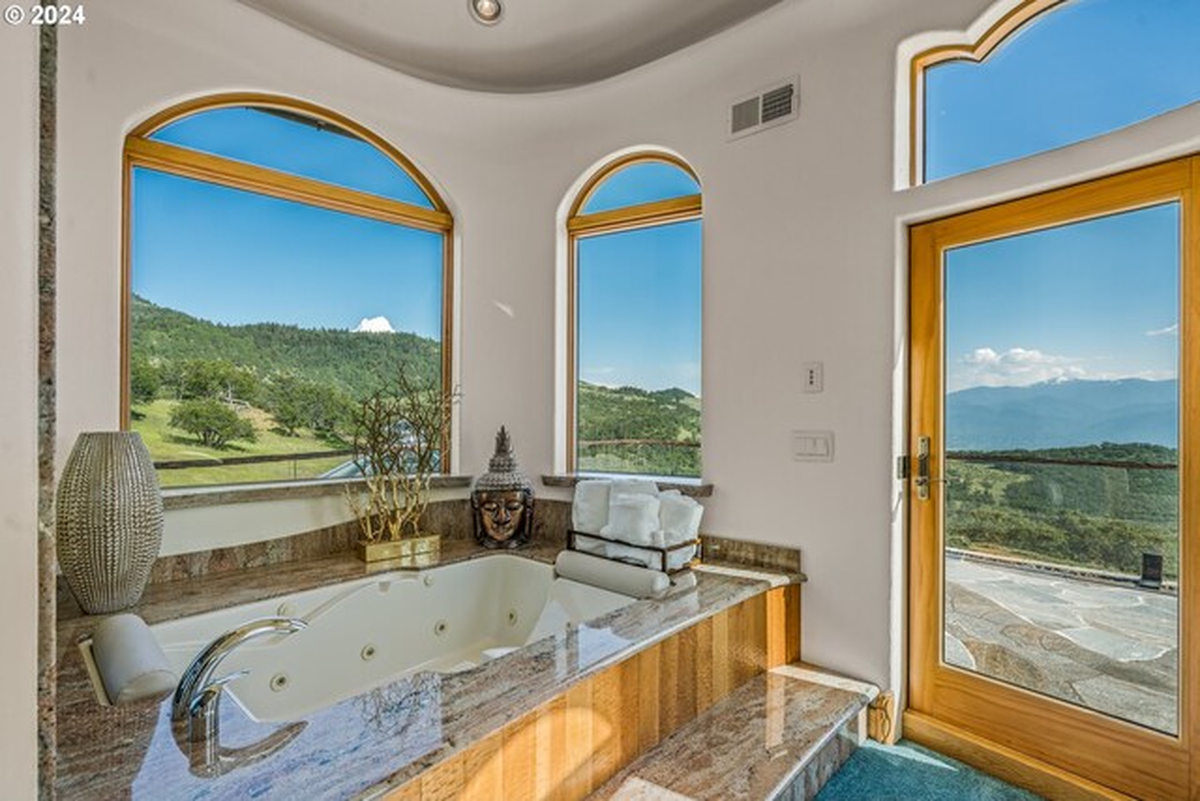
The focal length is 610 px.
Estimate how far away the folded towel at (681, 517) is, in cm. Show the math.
Endpoints: (679, 494), (679, 545)
Real size: about 18.5 cm
Size in pixels = 545 - 494 = 51 px
Distance = focal length * real size / size in pixels = 610 * 18.5 / 51 = 221.3 cm
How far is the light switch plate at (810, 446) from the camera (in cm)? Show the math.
Endpoints: (791, 446), (834, 446)
Real size: about 15.6 cm
Size in pixels = 834 - 791 = 43 px
Distance = focal length * real size / size in pixels = 610 * 15.6 / 43 = 221.3 cm
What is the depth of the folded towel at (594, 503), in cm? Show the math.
Endpoints: (593, 478), (585, 533)
Real size: about 21.7 cm
Size in pixels = sqrt((593 - 585)^2 + (533 - 478)^2) = 56 px
Distance = focal length * real size / size in pixels = 610 * 21.7 / 56 = 236.4 cm
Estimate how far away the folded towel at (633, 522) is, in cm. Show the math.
Endpoints: (601, 528), (659, 528)
Real size: about 20.9 cm
Size in pixels = 659 - 601 = 58 px
Distance = focal length * real size / size in pixels = 610 * 20.9 / 58 = 219.8 cm
